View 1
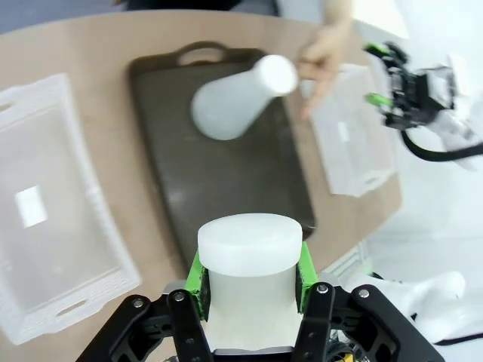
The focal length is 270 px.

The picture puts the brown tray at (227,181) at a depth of 0.474 m.
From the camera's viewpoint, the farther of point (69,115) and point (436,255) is point (436,255).
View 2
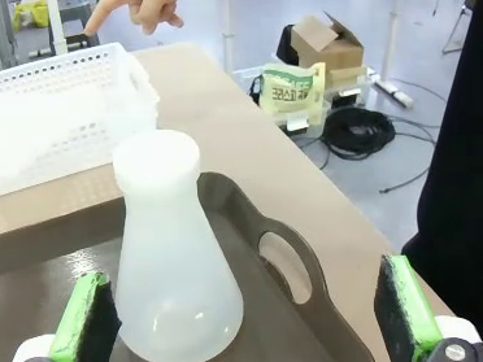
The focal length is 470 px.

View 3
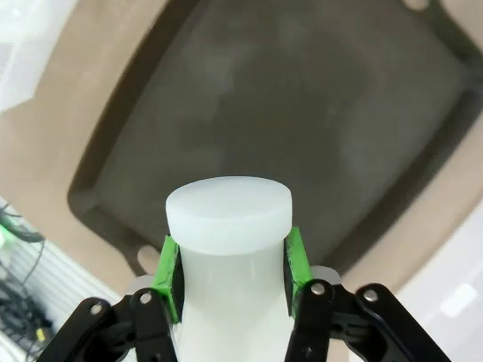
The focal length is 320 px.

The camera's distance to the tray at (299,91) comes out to 0.274 m.
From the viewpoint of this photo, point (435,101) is 0.259 m away.
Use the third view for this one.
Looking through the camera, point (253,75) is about 0.274 m away.
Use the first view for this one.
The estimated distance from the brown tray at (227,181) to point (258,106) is 0.153 m.
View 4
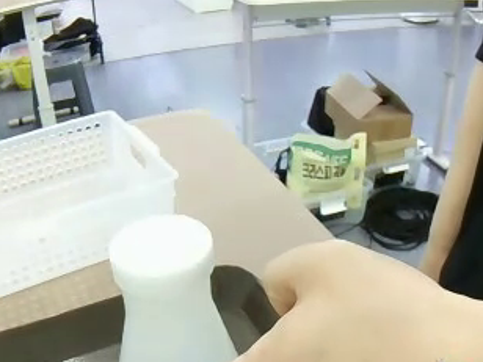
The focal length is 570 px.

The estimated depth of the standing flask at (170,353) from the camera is 0.271 m.
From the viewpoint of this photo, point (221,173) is 0.700 m away.
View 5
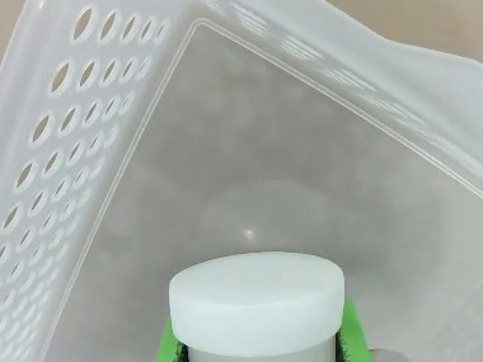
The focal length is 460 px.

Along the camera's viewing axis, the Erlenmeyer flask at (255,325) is 0.111 m out.
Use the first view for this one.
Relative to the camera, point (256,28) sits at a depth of 0.530 m.
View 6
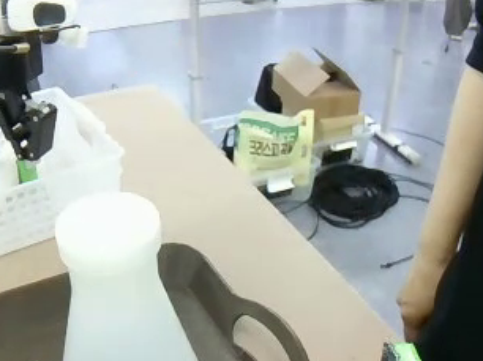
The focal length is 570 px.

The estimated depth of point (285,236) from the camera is 0.547 m.
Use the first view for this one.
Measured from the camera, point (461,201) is 1.148 m away.
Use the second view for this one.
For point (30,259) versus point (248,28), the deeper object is point (248,28).
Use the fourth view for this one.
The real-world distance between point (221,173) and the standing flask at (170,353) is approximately 0.439 m.
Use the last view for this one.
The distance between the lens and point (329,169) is 2.187 m.
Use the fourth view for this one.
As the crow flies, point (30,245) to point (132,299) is 0.294 m.
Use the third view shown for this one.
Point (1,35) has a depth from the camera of 0.234 m.
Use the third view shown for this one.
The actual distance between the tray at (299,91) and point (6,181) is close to 0.387 m.
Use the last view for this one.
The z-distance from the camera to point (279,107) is 2.383 m.
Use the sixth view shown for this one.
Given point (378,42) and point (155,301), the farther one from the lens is point (378,42).
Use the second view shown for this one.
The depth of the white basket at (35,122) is 0.498 m.
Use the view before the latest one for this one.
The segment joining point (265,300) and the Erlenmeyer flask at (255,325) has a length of 0.007 m.
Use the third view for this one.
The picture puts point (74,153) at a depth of 0.325 m.
